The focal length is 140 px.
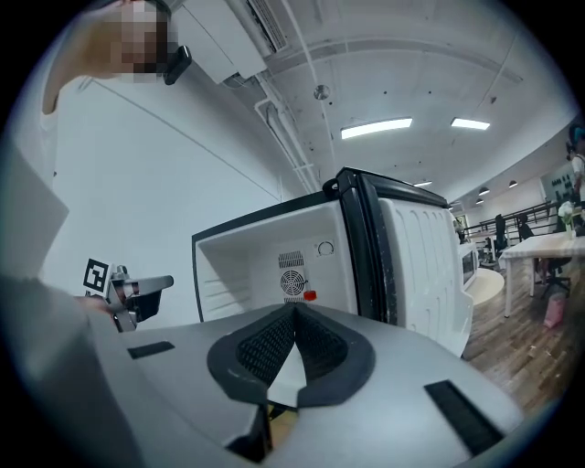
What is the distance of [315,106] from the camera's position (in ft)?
6.325

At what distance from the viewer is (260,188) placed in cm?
181.8

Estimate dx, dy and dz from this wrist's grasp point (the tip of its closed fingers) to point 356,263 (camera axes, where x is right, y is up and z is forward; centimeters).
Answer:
(8.4, 1.6, 5.4)

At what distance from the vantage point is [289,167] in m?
3.173

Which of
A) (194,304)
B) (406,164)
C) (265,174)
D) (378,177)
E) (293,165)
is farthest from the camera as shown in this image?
(406,164)

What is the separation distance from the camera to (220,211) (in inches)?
43.28

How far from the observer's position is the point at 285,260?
18.00 inches

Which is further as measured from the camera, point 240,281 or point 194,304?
point 194,304

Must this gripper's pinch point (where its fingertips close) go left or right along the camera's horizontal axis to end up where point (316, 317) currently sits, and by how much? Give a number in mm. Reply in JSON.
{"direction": "right", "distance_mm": 22}

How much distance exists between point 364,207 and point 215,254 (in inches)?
15.82

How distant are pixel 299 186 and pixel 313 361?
403.3 cm

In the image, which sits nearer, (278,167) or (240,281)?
(240,281)

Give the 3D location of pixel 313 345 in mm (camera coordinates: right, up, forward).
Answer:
(14, -76, 79)

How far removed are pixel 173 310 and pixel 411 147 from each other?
543.3cm

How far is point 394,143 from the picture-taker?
9.061ft

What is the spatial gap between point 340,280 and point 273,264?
227 mm

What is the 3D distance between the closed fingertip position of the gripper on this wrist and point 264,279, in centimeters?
40.0

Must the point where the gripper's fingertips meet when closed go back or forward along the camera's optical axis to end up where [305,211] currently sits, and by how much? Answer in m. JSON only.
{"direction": "forward", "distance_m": 0.117}

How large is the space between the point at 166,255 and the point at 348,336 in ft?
3.112

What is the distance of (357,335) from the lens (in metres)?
0.061

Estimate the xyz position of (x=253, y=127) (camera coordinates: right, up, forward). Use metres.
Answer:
(-0.636, 1.690, 1.826)

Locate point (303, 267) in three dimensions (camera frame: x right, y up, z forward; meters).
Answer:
(0.032, -0.106, 0.429)

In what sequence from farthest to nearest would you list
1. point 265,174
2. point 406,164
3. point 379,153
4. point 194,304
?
point 406,164
point 379,153
point 265,174
point 194,304

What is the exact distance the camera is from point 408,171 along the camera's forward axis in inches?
153.50

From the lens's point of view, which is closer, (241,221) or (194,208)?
(241,221)

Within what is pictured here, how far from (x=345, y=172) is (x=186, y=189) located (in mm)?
1065

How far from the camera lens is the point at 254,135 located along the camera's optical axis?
6.014 ft
